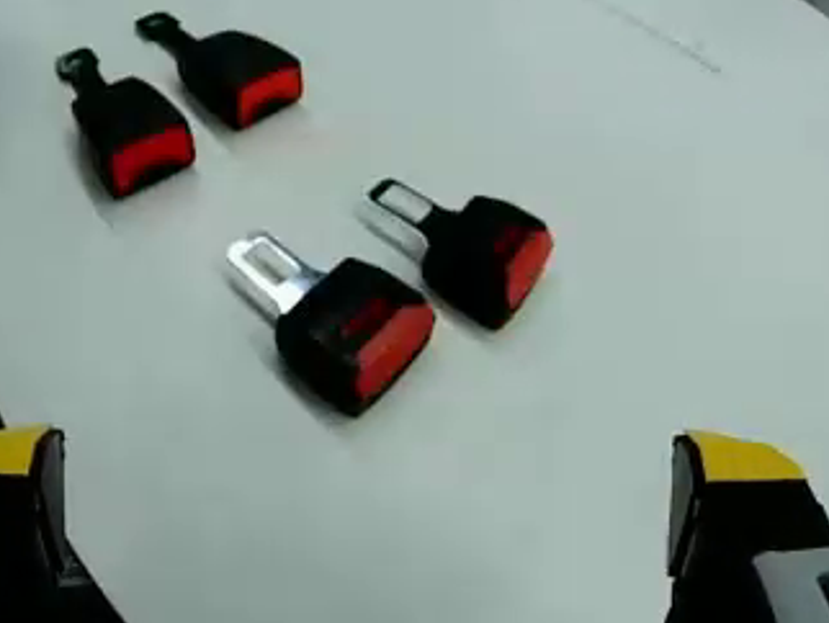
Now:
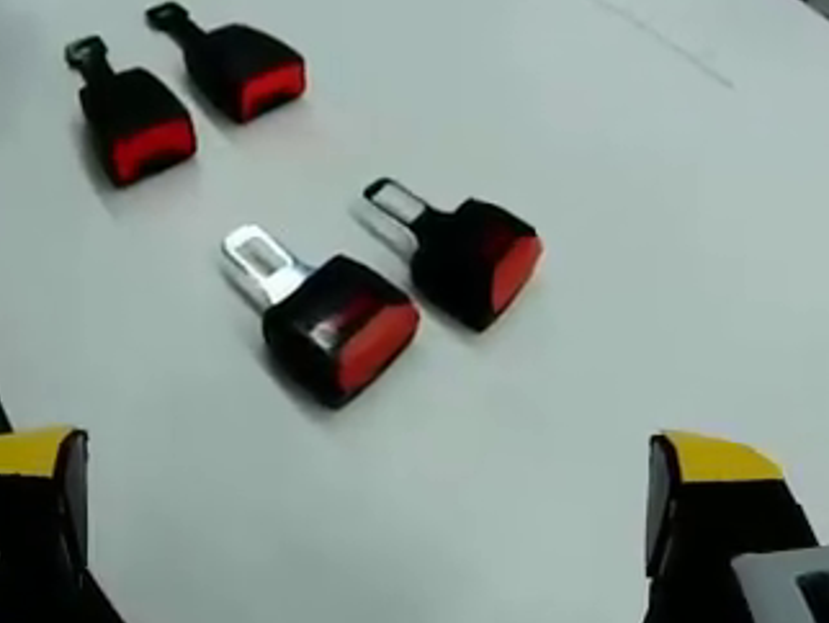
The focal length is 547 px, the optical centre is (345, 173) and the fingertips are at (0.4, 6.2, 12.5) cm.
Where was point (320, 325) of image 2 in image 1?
[335, 332]
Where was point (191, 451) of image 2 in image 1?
[206, 464]
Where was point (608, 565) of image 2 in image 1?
[629, 561]
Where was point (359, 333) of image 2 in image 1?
[375, 337]
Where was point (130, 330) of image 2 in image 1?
[135, 344]
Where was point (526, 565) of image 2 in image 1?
[550, 562]
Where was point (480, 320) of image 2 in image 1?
[495, 318]
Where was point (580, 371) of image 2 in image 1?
[595, 366]
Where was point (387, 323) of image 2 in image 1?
[403, 325]
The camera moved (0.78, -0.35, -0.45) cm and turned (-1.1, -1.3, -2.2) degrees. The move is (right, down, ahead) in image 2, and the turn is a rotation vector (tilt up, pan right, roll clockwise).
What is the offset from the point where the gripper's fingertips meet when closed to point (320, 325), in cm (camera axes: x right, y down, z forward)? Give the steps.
Match in image 1: (335, 332)
Lens distortion: small
With the camera's turn undone = (335, 332) rotated by (1.1, 1.3, 2.2) degrees = (342, 320)
Shift in x = 342 - 320 = 22 px
Pixels from centre = 342 - 345 = -3 px
Depth = (focal length * move right - pixels from centre * move ahead) / shift = (547 * 0.78 - (-3) * (-0.45)) / 22 = (426.66 - 1.35) / 22 = 425.31 / 22 = 19.3 cm
Right of the camera ~ -0.9 cm
Down from the camera ~ 5.6 cm
From the fingertips = (right, down, depth) - fingertips = (-0.9, 5.6, 19.3) - (0.4, 6.2, 12.5) = (-1.3, -0.6, 6.8) cm
Between the fingers? no
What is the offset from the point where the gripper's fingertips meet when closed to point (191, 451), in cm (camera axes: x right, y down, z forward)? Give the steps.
Match in image 1: (206, 464)
Lens distortion: large, but it has little effect on this depth
With the camera's turn undone = (206, 464) rotated by (1.1, 1.3, 2.2) degrees = (210, 444)
Shift in x = 210 - 191 = 19 px
Pixels from centre = 210 - 345 = -135 px
Depth = (focal length * move right - pixels from centre * move ahead) / shift = (547 * 0.78 - (-135) * (-0.45)) / 19 = (426.66 - 60.75) / 19 = 365.91 / 19 = 19.3 cm
Right of the camera ~ -6.2 cm
Down from the camera ~ 11.2 cm
From the fingertips = (right, down, depth) - fingertips = (-6.2, 11.2, 19.3) - (0.4, 6.2, 12.5) = (-6.6, 5.0, 6.8) cm
Between the fingers? no
